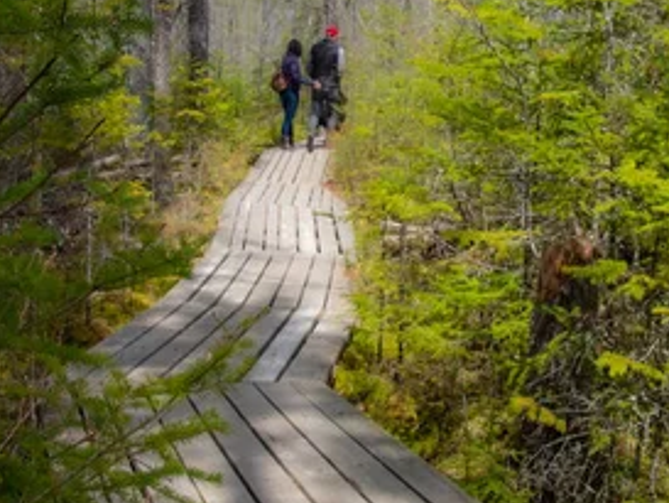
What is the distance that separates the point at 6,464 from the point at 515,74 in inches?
134

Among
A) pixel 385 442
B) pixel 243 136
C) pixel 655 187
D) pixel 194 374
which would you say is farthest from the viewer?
pixel 243 136

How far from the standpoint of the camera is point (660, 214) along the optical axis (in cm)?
357

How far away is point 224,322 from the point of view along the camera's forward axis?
613 centimetres

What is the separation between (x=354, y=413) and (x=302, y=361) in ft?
3.06

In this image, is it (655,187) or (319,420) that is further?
(319,420)

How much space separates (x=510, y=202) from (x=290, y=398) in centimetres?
199

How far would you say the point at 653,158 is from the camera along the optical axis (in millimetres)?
3583

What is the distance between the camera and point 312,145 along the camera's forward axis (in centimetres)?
1530

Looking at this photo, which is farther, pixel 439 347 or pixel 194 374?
pixel 439 347

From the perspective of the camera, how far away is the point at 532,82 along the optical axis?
4.47 m

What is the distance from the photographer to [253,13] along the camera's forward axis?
148ft

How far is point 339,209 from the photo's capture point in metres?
10.8

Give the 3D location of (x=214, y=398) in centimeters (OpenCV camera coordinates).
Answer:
(-65, 81, 478)

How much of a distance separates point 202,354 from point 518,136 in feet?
8.14

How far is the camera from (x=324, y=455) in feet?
13.1

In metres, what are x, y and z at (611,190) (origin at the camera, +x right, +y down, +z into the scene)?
(1.39, -0.31, 4.07)

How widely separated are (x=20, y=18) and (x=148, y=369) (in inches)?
148

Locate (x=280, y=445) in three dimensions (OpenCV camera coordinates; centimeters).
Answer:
(-25, 93, 411)

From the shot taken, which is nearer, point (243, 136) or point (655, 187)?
point (655, 187)

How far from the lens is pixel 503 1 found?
14.5 ft

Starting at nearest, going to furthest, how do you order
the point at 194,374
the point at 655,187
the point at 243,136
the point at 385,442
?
the point at 194,374 < the point at 655,187 < the point at 385,442 < the point at 243,136

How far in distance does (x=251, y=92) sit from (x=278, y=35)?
64.1 ft
